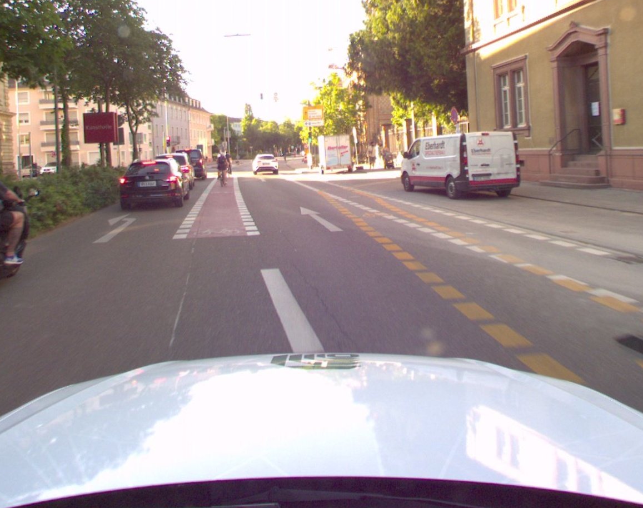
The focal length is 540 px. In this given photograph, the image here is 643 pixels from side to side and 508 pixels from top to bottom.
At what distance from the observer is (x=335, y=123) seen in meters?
46.3

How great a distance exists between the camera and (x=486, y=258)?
25.4 ft

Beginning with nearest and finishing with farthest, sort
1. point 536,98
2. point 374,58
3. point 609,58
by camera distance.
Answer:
point 609,58, point 536,98, point 374,58

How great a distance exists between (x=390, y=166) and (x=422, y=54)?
11210 millimetres

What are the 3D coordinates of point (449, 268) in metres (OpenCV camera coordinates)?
(1.66, 0.15, 7.20)

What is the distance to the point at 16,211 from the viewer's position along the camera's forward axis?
21.8 feet

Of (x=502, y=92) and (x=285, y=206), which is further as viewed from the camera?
(x=502, y=92)

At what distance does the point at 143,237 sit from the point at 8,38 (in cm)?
766

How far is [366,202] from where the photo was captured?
1608cm

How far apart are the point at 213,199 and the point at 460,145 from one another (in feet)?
27.5

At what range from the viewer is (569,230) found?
9883mm

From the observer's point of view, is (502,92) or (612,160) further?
(502,92)

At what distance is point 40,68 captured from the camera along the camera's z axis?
1298 cm

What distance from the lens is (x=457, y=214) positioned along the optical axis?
12797 mm

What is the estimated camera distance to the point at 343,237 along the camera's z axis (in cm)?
978

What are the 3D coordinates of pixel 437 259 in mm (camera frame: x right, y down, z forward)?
(1618, 44, 7748)

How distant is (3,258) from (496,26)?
20.6 meters

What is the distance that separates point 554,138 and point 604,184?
3327mm

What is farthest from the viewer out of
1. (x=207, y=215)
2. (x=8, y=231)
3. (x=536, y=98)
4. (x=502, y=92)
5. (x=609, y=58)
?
(x=502, y=92)

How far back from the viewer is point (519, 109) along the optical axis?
66.6ft

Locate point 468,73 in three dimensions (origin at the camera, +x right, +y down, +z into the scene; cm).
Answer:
(678, -819, 2393)

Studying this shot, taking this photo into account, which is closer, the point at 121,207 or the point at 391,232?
the point at 391,232

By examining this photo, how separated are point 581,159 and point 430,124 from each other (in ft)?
47.2
